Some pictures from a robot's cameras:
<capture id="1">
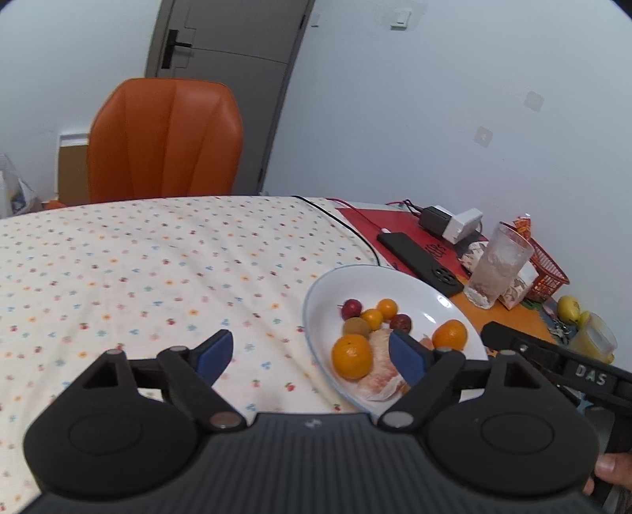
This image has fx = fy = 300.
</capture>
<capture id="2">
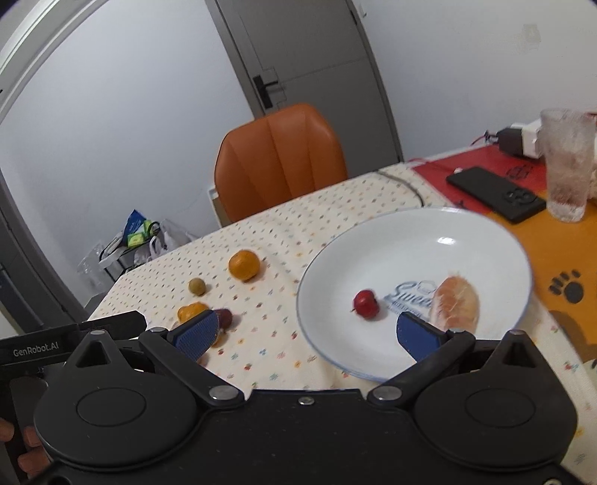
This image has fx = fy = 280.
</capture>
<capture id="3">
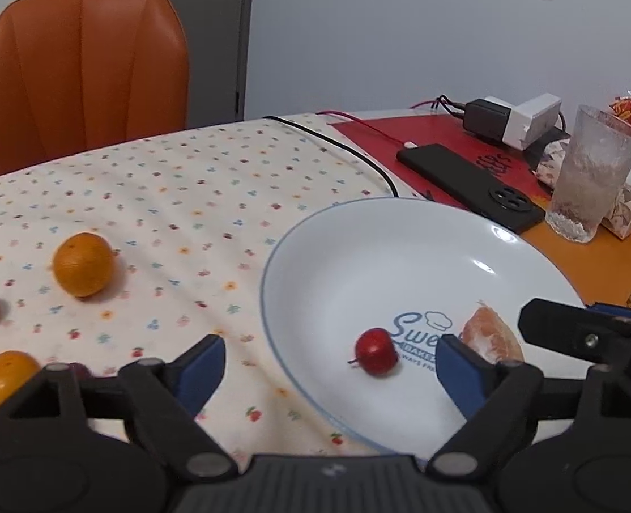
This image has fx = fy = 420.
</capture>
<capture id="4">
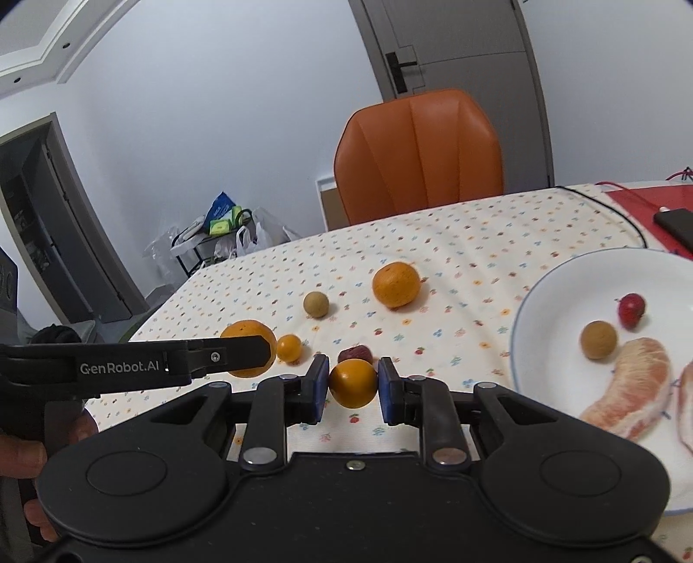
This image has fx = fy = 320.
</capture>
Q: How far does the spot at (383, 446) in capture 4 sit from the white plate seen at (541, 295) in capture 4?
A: around 14.8 cm
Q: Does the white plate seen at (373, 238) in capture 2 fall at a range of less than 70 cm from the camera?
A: yes
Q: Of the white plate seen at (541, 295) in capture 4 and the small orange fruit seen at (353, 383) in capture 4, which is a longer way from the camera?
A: the white plate
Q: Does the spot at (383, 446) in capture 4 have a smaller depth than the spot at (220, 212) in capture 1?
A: yes
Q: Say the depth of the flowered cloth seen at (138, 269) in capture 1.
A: around 29.2 cm
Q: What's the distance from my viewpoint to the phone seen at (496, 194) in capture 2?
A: around 31.7 cm
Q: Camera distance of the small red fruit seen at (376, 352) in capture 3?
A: around 21.9 cm
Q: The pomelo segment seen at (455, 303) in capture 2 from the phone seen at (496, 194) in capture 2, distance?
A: around 22.2 cm
